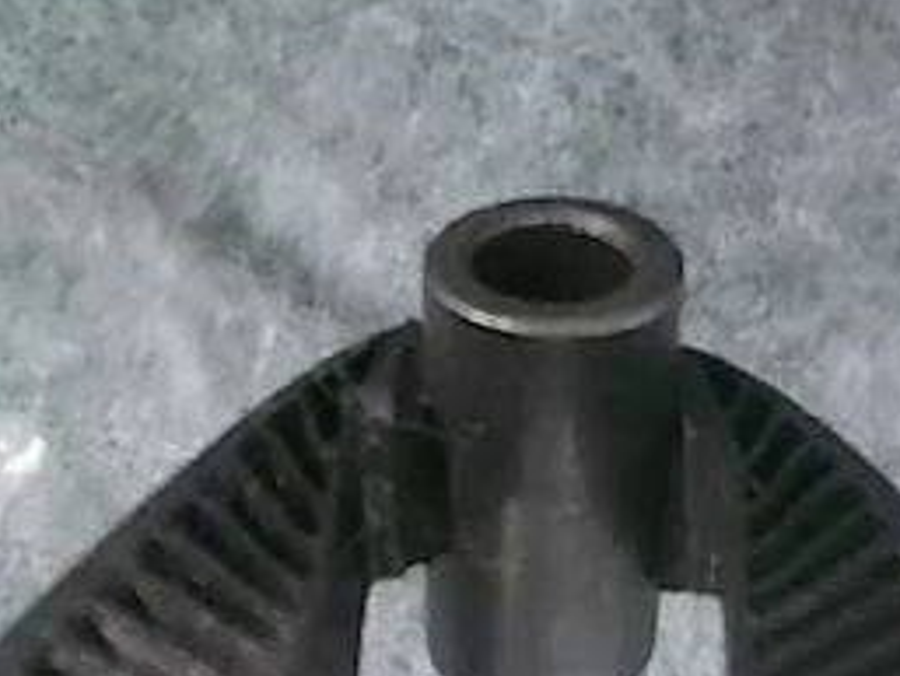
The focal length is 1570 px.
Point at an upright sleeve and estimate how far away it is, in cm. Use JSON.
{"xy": [544, 520], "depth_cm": 11.4}
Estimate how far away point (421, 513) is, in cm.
11.5
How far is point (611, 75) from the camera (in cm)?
14.5
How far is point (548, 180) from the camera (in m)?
0.15
